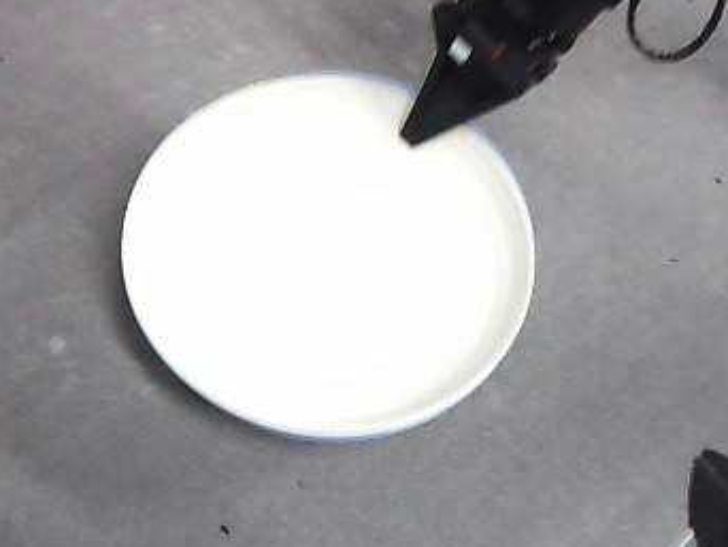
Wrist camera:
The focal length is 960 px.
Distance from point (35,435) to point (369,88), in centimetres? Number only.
27

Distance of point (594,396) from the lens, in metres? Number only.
0.53

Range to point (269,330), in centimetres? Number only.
51

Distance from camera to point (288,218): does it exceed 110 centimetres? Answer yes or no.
No.

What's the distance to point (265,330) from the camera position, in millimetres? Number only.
506

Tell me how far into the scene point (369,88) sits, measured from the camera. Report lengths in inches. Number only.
23

